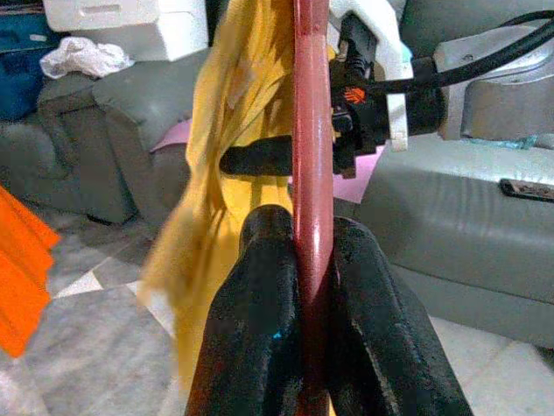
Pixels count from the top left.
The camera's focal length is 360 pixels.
Prompt: The spot at <423, 62> or the pink bar at <311, 128>, farther from camera?
Response: The spot at <423, 62>.

Prompt: How far is the spot at <49, 76> from where the picture was taken, in cm?
Response: ~100.3 cm.

Prompt: depth from camera for the spot at <323, 186>
[cm]
Response: ~7.7 cm.

